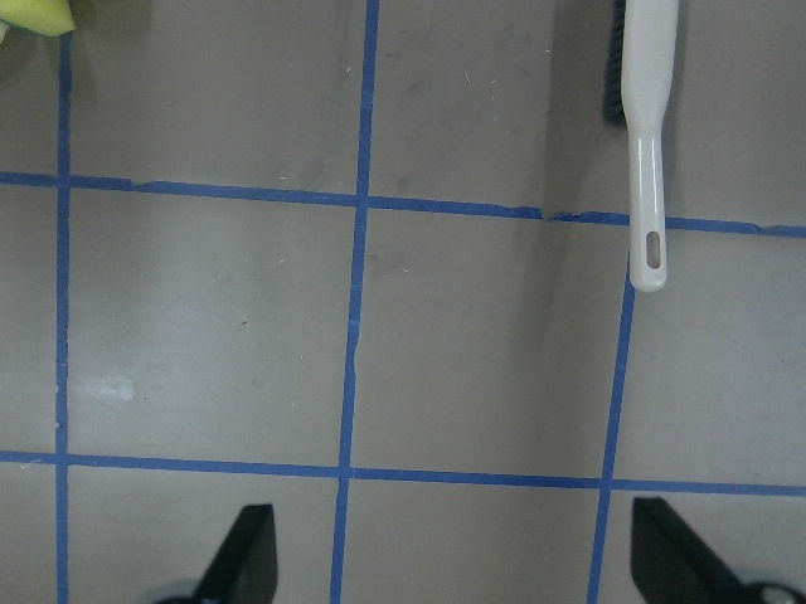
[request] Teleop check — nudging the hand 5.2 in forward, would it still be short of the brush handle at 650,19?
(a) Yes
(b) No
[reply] (a)
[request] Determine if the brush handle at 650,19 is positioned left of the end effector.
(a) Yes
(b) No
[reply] (b)
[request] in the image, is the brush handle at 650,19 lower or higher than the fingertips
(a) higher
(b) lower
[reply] (a)
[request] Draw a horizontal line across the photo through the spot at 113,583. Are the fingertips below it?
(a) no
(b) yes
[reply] (a)
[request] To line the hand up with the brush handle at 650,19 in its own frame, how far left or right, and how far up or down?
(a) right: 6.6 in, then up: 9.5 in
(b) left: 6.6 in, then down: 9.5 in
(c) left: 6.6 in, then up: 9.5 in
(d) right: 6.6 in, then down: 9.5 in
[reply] (a)
